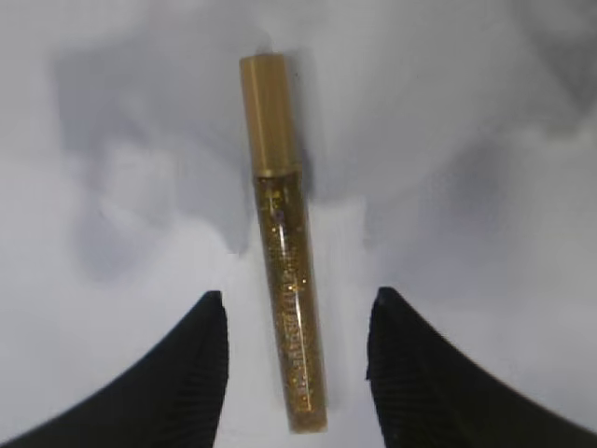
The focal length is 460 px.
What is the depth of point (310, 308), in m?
0.146
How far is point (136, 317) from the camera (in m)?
0.156
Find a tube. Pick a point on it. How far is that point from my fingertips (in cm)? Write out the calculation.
Where the fingertips would meet: pixel (296, 302), depth ≈ 12.1 cm
Tube: pixel (276, 163), depth ≈ 13.0 cm
Forward = object depth - fingertip depth = 13.0 - 12.1 = 0.9 cm
Right of the fingertips ≈ -0.6 cm
Down from the fingertips ≈ -3.7 cm
Total distance = sqrt(forward^2 + right^2 + down^2) = sqrt(0.9^2 + (-0.6)^2 + (-3.7)^2) = 3.9 cm
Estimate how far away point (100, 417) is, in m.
0.067
